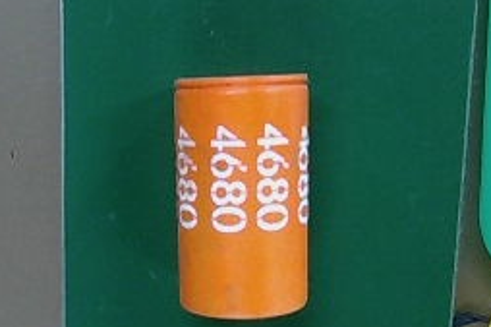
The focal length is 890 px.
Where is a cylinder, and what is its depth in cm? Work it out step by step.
Position in the image: (240, 126)
Opposite edges: (242, 76), (242, 318)
Span in pixels = 318 - 76 = 242 px
Physical span ~ 8.3 cm
Depth = focal length * physical span / span in pixels = 890 * 8.3 / 242 = 30.5 cm
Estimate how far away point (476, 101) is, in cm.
37.3
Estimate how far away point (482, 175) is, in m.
0.37
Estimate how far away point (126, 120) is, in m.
0.32
